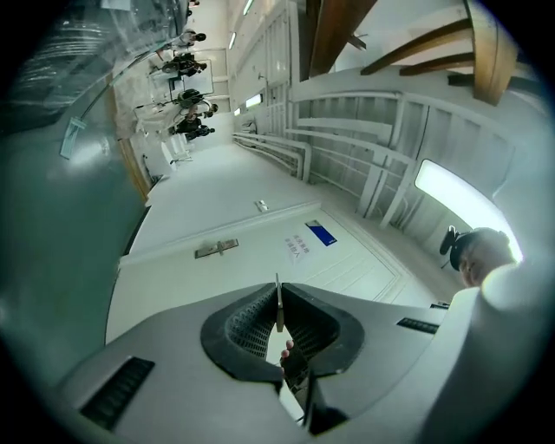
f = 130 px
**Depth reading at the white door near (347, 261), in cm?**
81.7 centimetres.

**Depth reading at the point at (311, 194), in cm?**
151.4 centimetres.

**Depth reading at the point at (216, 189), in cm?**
167.8 centimetres.

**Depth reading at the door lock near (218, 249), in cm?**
90.7 centimetres.

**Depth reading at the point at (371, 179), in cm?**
98.1 centimetres.

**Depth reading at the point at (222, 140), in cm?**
508.2 centimetres.

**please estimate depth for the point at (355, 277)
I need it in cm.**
72.5 centimetres.

